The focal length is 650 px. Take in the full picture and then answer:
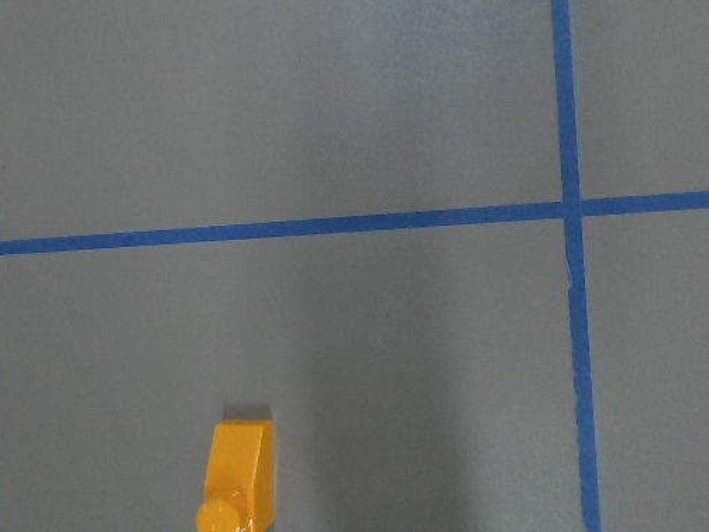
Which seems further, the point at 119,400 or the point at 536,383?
the point at 119,400

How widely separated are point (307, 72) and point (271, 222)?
9.9 centimetres

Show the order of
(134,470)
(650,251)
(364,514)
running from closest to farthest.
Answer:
(650,251) < (364,514) < (134,470)

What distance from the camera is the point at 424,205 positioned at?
1.314 ft

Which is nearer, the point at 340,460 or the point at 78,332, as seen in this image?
the point at 340,460

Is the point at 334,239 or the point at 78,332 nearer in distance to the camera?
the point at 334,239

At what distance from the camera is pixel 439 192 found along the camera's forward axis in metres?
0.40

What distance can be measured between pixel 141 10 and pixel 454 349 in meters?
0.31

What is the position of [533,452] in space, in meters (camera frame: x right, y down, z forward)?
(0.105, 0.109, 0.384)

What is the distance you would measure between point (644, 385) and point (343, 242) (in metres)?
0.20

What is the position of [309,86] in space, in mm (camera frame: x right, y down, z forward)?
(-29, -115, 417)

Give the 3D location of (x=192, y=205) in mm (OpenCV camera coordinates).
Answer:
(-107, -40, 429)

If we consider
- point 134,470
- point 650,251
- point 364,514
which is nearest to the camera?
point 650,251

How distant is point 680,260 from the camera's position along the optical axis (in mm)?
373

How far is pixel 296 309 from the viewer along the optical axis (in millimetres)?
414

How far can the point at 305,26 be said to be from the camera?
419 mm

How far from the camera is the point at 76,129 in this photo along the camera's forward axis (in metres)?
0.45

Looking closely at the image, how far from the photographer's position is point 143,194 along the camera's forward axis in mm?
436

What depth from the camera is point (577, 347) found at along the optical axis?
15.02 inches

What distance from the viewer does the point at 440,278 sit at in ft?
1.30

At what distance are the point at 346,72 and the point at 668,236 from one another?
0.22 meters

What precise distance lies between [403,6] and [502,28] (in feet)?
0.21

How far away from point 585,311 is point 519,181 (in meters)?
0.09
